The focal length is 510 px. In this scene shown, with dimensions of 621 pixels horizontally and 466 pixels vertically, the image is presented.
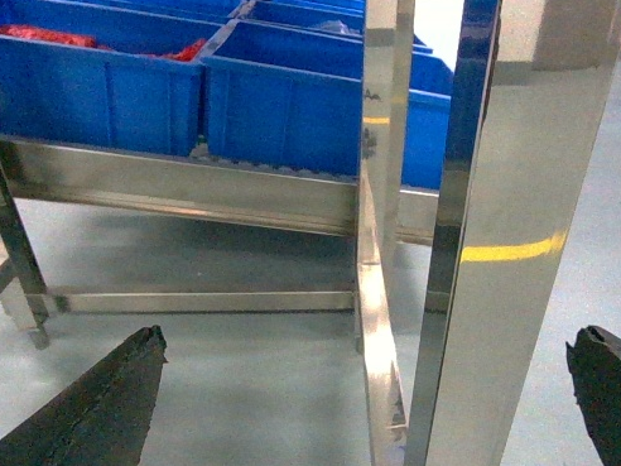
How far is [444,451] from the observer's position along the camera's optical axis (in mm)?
249

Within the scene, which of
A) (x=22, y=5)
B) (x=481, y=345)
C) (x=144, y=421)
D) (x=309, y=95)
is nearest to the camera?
(x=144, y=421)

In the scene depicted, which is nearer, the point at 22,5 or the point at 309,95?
the point at 309,95

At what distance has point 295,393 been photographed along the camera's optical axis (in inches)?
31.89

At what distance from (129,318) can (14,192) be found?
11.74 inches

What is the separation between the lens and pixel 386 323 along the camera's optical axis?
26.27 inches

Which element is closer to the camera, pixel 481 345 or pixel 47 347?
pixel 481 345

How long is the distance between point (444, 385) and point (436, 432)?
0.113ft

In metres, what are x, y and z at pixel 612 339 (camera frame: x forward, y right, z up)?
(0.088, 0.054, -0.019)

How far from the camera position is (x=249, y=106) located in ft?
2.725

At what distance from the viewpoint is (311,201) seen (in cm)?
85.5

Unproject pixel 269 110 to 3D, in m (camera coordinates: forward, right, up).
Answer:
(0.834, -0.068, 0.203)

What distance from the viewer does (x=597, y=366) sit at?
0.289 feet

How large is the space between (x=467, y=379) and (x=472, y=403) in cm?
1.6

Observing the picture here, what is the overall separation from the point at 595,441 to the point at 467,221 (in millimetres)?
94

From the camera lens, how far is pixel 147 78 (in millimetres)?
796

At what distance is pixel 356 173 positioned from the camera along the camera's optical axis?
0.898 metres

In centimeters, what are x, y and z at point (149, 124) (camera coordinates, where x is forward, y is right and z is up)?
(83.8, -26.7, 18.1)

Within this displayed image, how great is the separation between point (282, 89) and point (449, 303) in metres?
0.677

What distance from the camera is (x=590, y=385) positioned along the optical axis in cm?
9.1

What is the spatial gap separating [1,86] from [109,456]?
901 millimetres

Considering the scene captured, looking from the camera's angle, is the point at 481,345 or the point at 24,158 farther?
the point at 24,158

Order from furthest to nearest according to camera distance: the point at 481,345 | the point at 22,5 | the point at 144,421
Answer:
1. the point at 22,5
2. the point at 481,345
3. the point at 144,421
